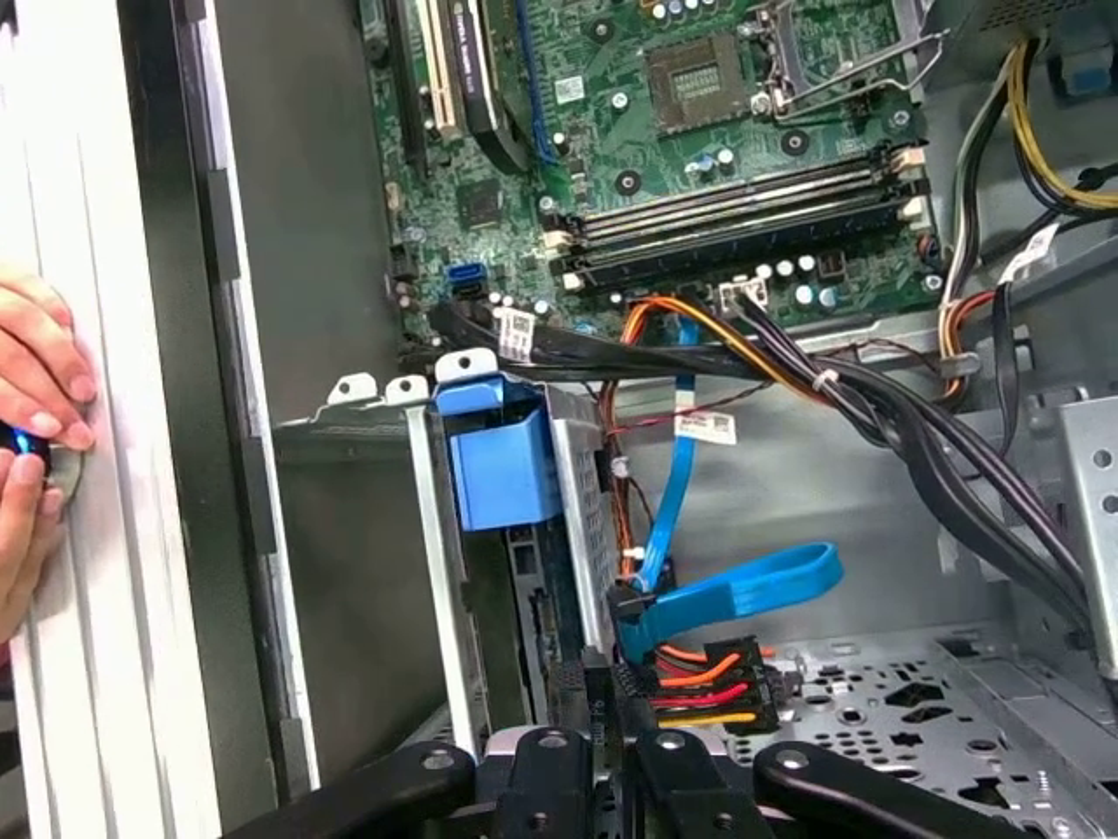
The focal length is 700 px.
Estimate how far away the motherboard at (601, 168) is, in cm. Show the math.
Actual size ≈ 24.7 cm
Endpoints: (383, 173), (922, 161)
Size in pixels = √((922 − 383)² + (173 − 161)²) = 539 px
Distance from the camera = focal length × actual size / size in pixels = 700 × 24.7 / 539 = 32.1 cm
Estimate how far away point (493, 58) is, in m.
0.264
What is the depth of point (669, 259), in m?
0.292
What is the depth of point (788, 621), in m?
0.319
